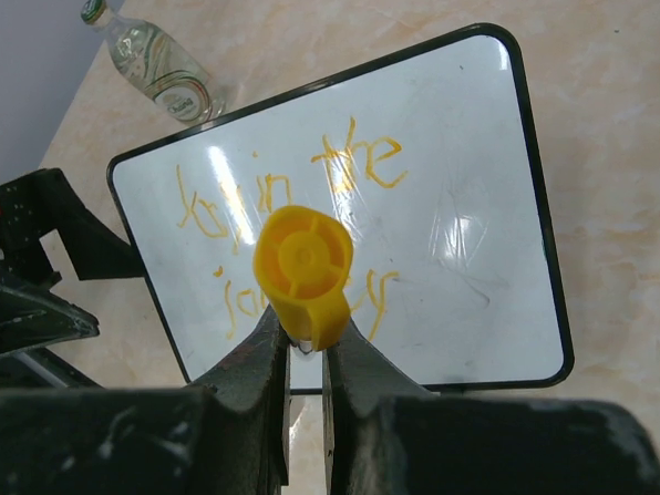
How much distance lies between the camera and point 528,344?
10.26 inches

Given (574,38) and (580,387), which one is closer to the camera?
(580,387)

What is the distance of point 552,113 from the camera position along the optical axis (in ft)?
1.12

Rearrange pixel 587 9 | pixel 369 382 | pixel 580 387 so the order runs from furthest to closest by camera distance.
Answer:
pixel 587 9
pixel 580 387
pixel 369 382

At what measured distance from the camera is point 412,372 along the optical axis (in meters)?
0.29

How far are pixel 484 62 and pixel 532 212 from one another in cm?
8.3

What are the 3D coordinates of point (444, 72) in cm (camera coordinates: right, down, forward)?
(6.0, -9.2, 22.8)

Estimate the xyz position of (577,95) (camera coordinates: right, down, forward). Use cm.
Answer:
(19.3, -11.8, 33.7)

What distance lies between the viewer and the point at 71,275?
549 mm

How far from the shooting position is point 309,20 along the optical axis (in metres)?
0.51

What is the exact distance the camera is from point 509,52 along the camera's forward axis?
215mm

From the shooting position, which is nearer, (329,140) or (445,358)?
(329,140)

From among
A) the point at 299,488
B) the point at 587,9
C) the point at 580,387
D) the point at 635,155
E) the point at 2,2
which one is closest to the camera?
the point at 580,387

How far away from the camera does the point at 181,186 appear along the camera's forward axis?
304mm

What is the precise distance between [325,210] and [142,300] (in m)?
0.30

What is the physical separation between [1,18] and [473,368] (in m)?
0.82

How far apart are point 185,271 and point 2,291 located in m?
0.12

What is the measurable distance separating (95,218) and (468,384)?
12.81 inches

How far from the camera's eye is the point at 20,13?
26.12 inches

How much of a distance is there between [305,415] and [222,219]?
17.2 cm

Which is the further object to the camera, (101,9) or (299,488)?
(101,9)

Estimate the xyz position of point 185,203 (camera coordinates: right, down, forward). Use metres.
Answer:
(-0.103, -0.032, 0.307)

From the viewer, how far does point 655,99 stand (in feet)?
1.02
